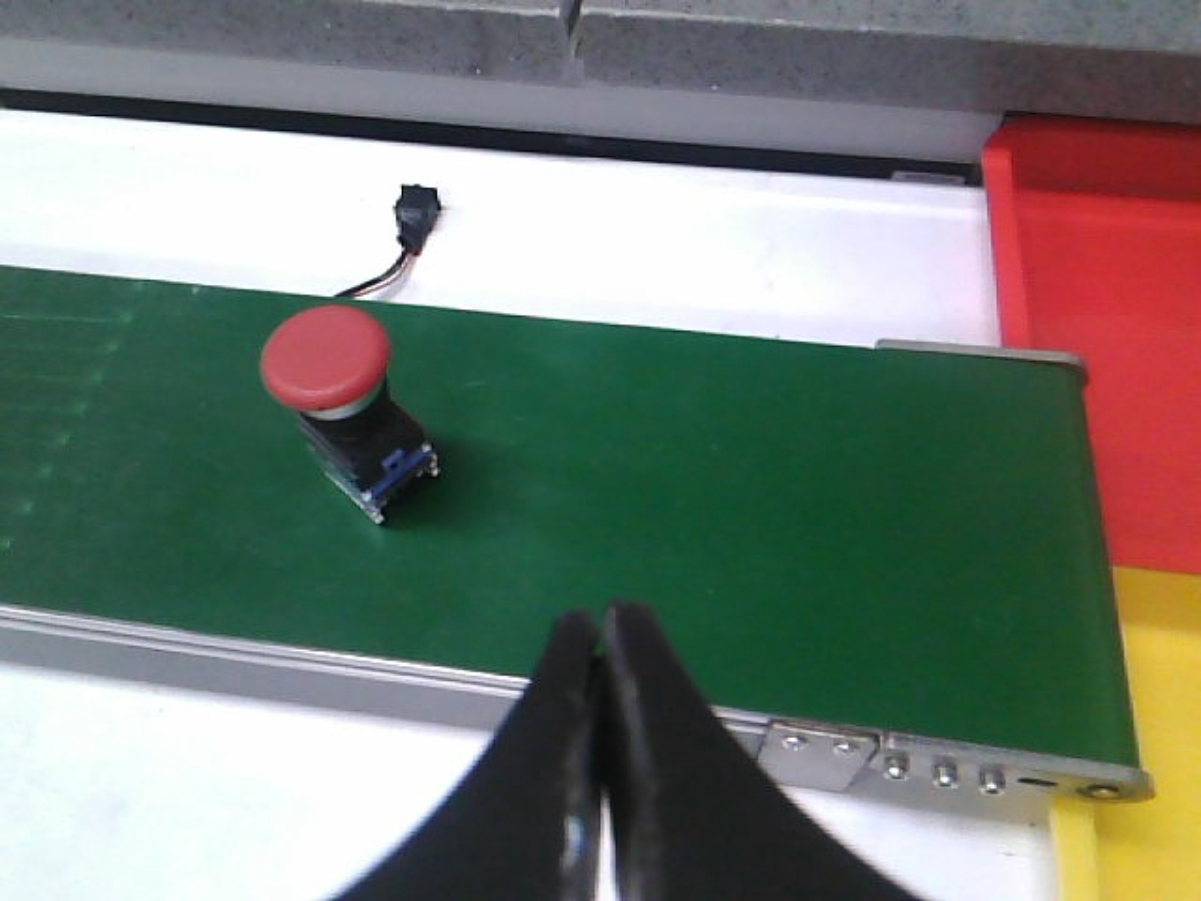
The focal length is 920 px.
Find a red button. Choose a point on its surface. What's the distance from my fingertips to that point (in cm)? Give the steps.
Where the fingertips would meet: at (618, 682), depth ≈ 11.7 cm
Red button: at (323, 361), depth ≈ 26.0 cm
Forward = object depth - fingertip depth = 26.0 - 11.7 = 14.3 cm
Right of the fingertips ≈ -7.9 cm
Down from the fingertips ≈ -5.1 cm
Total distance = √(forward² + right² + down²) = √(14.3² + (-7.9)² + (-5.1)²) = 17.1 cm
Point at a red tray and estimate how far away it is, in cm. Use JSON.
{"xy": [1094, 201], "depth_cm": 48.9}
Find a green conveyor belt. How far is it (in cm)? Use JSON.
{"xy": [856, 534], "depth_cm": 31.9}
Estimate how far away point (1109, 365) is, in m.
0.432
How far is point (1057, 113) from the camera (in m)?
0.457
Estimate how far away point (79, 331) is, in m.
0.379
